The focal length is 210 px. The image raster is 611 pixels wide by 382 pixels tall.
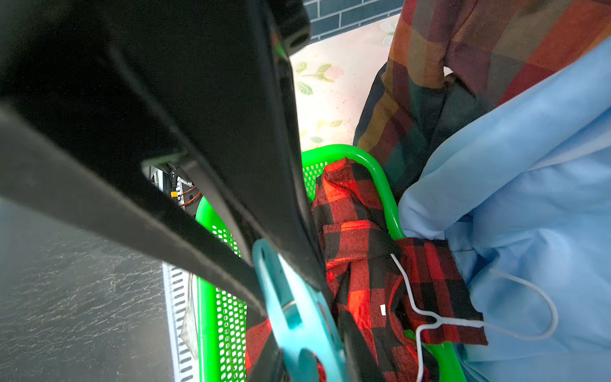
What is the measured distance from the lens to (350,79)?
0.488 m

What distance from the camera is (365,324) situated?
24.8cm

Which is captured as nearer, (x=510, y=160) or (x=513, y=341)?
(x=510, y=160)

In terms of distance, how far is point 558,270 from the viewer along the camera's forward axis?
214 millimetres

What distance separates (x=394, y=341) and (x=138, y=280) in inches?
16.13

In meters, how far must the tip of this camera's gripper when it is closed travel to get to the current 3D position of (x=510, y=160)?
0.157

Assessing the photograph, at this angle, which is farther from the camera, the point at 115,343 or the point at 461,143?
the point at 115,343

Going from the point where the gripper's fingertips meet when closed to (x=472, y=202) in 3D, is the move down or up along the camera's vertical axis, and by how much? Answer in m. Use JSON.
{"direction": "up", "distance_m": 0.046}

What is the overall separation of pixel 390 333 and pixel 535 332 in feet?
0.512

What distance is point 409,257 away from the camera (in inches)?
9.80

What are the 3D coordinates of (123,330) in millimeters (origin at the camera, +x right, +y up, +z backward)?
(-297, -200, -344)

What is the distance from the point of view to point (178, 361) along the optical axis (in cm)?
32.3

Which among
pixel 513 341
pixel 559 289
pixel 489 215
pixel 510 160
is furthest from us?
pixel 513 341

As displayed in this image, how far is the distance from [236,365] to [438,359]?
22.5 centimetres

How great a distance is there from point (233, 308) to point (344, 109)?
400 millimetres

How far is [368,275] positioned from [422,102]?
8.22 inches

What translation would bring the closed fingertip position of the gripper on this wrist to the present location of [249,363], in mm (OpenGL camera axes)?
(-72, -140, -166)

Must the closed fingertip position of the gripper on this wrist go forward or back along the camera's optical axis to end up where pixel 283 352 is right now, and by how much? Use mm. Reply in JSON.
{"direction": "back", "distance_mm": 26}

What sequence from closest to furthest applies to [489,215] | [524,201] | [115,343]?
[524,201] < [489,215] < [115,343]

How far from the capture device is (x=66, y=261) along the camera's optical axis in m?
0.391

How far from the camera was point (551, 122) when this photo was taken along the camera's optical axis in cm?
11.6

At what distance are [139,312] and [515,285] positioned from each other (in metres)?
0.528

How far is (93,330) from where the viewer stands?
34.7 centimetres

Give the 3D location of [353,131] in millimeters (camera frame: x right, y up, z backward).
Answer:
(93, 123, -436)

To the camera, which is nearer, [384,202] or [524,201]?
[524,201]

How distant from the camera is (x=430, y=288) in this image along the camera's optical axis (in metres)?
0.233

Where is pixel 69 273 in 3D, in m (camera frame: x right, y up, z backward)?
(-0.427, -0.127, -0.383)
